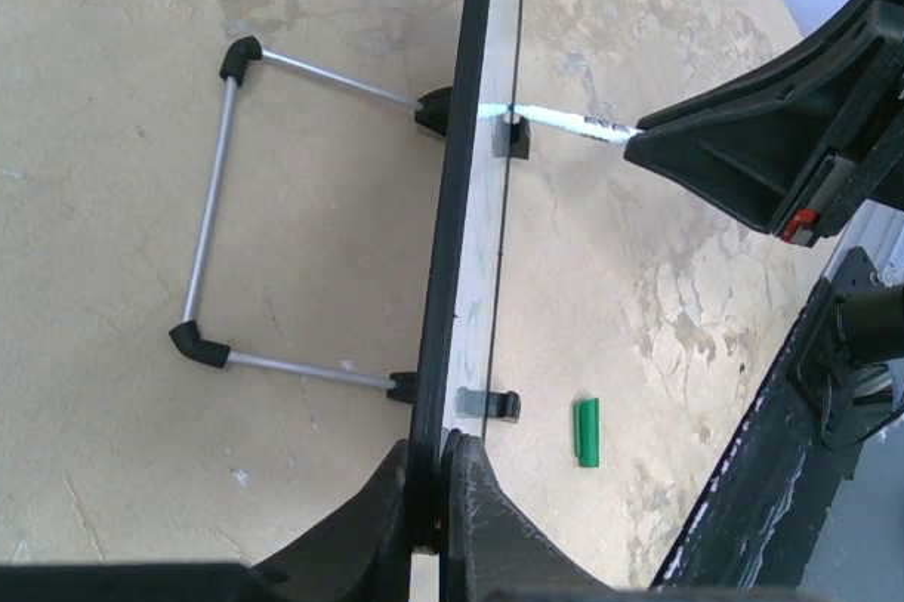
Input: Estimate how much forward motion is left before the fingertips draw level with the green marker seen at x=588, y=406. A rough figure will do. Don't use digits.
Output: fifteen centimetres
Input: Does the green marker seen at x=588, y=406 lie on the left-hand or right-hand side of the gripper?
Output: right
